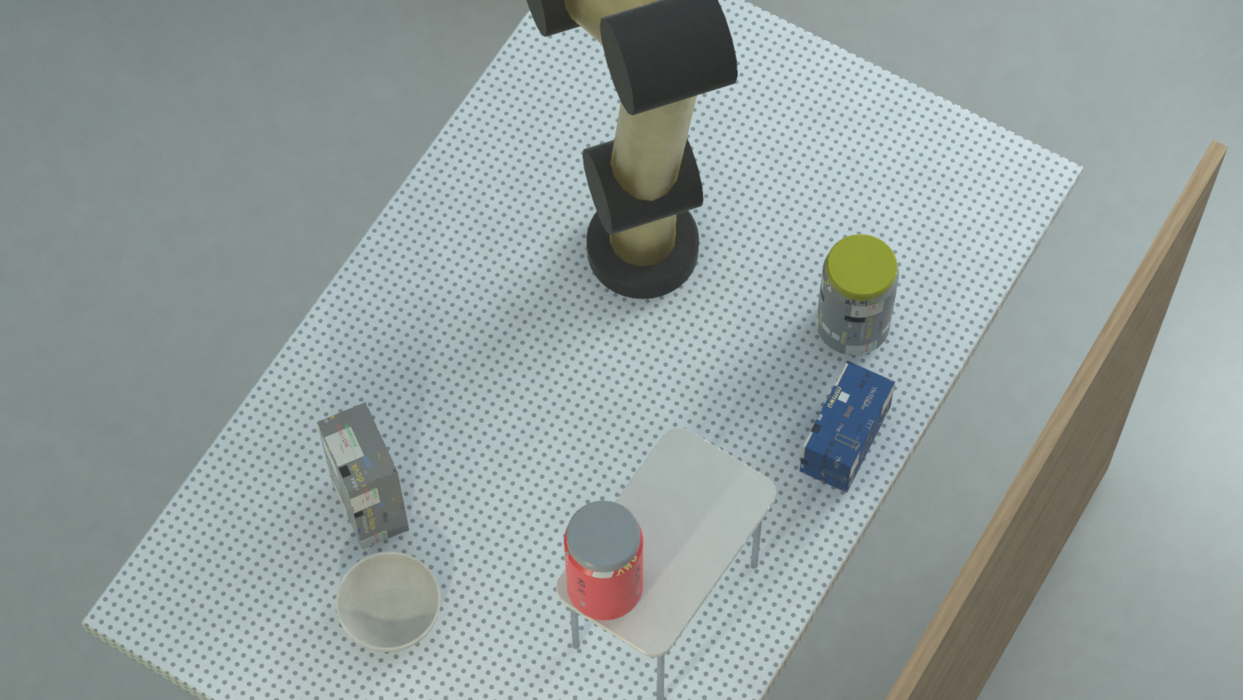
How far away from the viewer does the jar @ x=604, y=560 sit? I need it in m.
2.79 m
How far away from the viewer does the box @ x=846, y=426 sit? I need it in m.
3.15 m
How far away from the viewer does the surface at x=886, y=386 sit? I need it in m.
3.17 m
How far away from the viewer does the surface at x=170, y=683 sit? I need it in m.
3.89 m
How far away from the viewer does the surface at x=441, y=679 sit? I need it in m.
3.09 m
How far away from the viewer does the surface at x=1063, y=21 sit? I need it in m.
4.38 m
